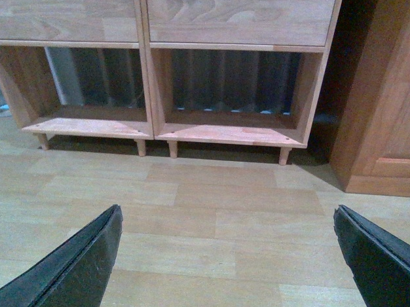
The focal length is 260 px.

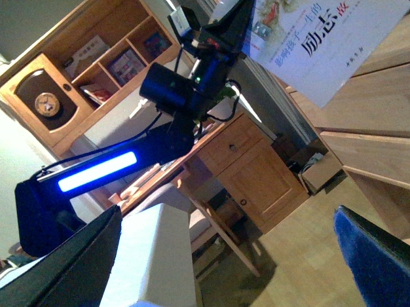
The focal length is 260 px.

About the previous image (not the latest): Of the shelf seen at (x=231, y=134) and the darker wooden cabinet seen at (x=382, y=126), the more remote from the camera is the shelf.
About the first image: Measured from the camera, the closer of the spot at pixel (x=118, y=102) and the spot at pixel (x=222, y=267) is the spot at pixel (x=222, y=267).
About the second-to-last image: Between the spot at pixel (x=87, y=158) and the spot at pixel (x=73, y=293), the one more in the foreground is the spot at pixel (x=73, y=293).
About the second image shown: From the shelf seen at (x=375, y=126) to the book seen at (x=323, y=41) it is 35.4 cm.
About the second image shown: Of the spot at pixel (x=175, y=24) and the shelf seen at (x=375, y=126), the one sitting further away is the shelf seen at (x=375, y=126).
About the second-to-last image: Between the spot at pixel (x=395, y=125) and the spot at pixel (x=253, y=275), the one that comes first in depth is the spot at pixel (x=253, y=275).
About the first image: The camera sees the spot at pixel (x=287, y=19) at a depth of 78.1 cm.
